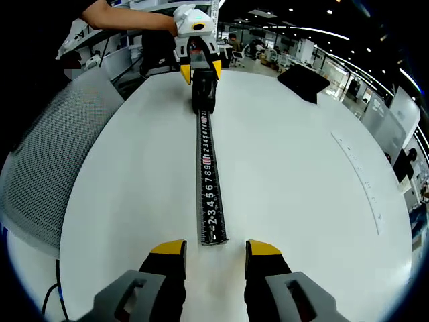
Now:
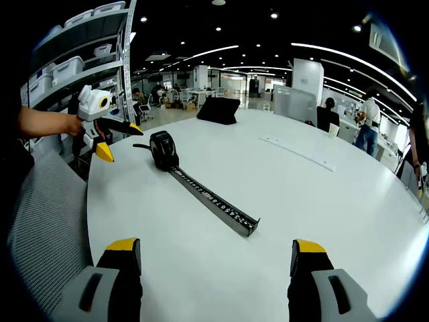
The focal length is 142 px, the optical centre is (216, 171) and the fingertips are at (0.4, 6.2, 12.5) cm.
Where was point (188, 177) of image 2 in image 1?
[209, 129]
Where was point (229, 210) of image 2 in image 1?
[211, 197]
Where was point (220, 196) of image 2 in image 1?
[218, 172]
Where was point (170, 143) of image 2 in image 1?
[208, 83]
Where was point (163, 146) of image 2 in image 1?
[199, 84]
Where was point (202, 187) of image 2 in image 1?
[211, 148]
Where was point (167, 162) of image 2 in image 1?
[199, 104]
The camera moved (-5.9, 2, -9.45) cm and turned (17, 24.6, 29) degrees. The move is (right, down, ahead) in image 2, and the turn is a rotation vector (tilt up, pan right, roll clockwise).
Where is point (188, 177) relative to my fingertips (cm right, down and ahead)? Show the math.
Same point in image 1: (209, 129)
Lens distortion: small
Without the rotation = (209, 129) rotated by (-17, -24.6, -29) degrees = (134, 194)
Shift in x = 134 - 188 = -54 px
Pixels from centre = 134 - 216 = -82 px
Depth = (focal length · move right - pixels from centre · move ahead) / shift = (142 · (-5.9) - (-82) · (-9.45)) / (-54) = (-837.8 - 774.9) / (-54) = -1612.7 / (-54) = 29.9 cm
Right of the camera = (x - centre x) · depth / focal length = (188 - 216) · 29.9 / 142 = -5.9 cm
Down from the camera = (y - centre y) · depth / focal length = (177 - 171) · 29.9 / 142 = 1.3 cm
From the fingertips = (right, down, depth) - fingertips = (-5.9, 1.3, 29.9) - (0.4, 6.2, 12.5) = (-6.3, -4.9, 17.4) cm
Would the fingertips close on that exact spot? no
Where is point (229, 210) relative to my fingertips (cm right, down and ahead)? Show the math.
Same point in image 1: (211, 197)
Lens distortion: small
Without the rotation = (211, 197) rotated by (-17, -24.6, -29) degrees = (172, 265)
Shift in x = 172 - 229 = -57 px
Pixels from centre = 172 - 216 = -44 px
Depth = (focal length · move right - pixels from centre · move ahead) / shift = (142 · (-5.9) - (-44) · (-9.45)) / (-57) = (-837.8 - 415.8) / (-57) = -1253.6 / (-57) = 22.0 cm
Right of the camera ≈ 2.0 cm
Down from the camera ≈ 6.3 cm
From the fingertips = (right, down, depth) - fingertips = (2.0, 6.3, 22.0) - (0.4, 6.2, 12.5) = (1.6, 0.1, 9.5) cm
Would the fingertips close on that exact spot? no
